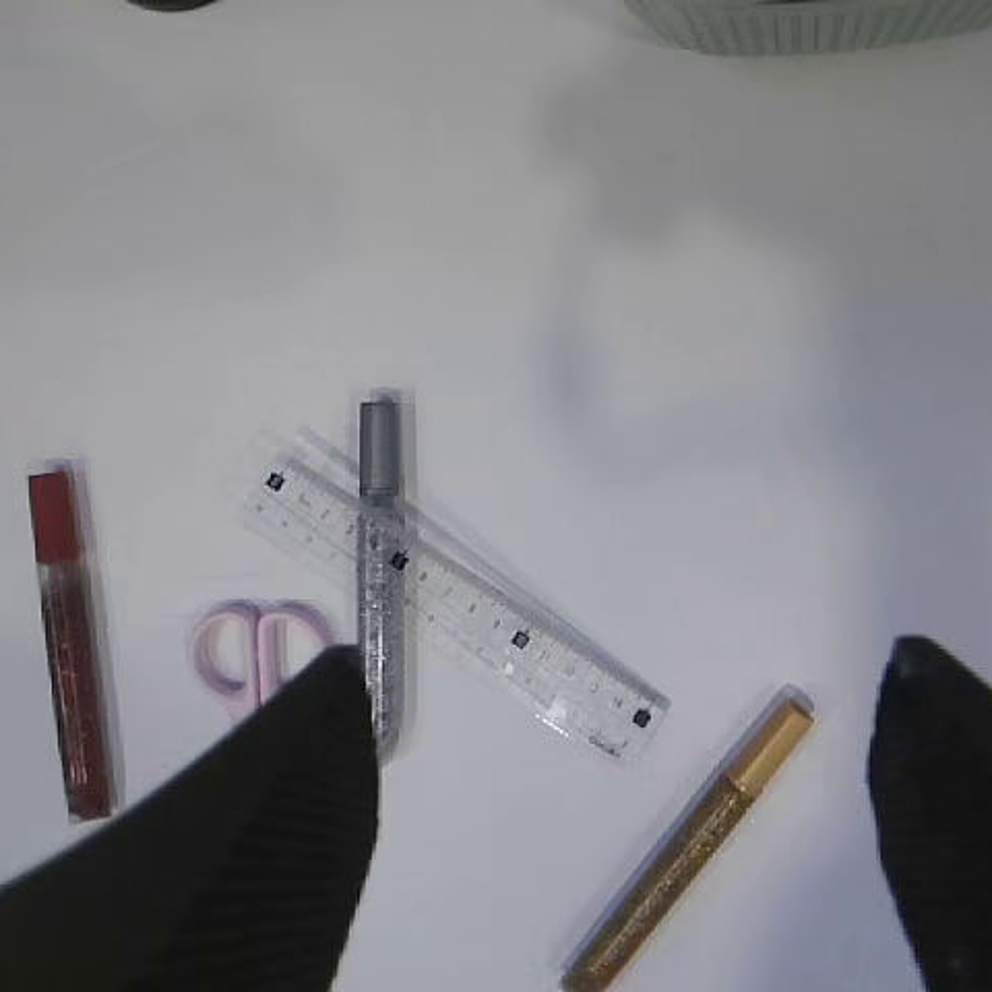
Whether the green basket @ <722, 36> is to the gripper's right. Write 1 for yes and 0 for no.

1

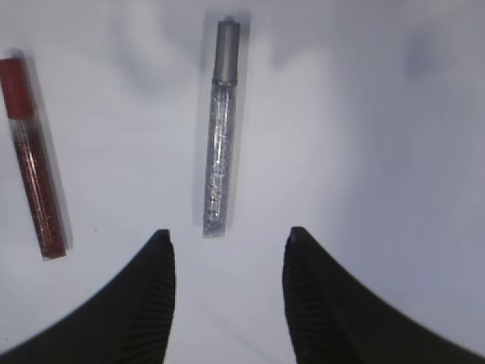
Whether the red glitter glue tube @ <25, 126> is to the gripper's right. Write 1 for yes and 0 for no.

0

